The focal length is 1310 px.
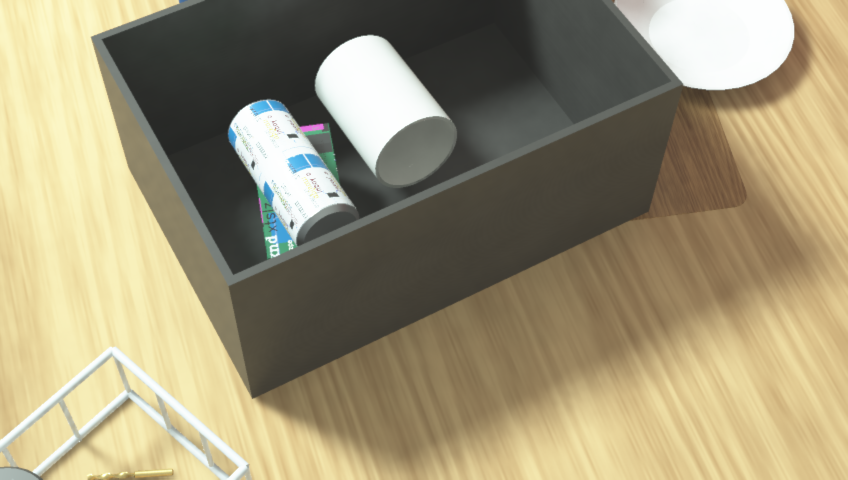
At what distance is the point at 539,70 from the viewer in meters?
1.211

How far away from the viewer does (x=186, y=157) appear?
3.820 feet

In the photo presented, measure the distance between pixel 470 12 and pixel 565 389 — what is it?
0.386 meters

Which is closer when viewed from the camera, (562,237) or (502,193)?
(502,193)

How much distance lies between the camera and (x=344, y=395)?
1039mm

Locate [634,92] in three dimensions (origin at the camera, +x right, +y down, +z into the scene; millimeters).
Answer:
(171, -120, 1063)

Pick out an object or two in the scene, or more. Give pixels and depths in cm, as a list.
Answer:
- plate (715, 38): 125.1 cm

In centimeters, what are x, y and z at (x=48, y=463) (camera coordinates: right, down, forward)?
(-28.6, 17.0, 99.6)

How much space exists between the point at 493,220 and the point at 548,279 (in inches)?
4.48

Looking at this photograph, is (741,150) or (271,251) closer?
(271,251)

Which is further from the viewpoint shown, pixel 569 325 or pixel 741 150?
pixel 741 150

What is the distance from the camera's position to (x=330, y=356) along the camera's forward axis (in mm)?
1048

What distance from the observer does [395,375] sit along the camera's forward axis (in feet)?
3.445

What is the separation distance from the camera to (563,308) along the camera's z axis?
1087 mm

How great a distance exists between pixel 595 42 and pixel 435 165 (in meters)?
0.168

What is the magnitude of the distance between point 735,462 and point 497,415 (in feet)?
0.614

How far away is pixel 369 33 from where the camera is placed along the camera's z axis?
117.7cm

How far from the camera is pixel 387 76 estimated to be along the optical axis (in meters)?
1.072
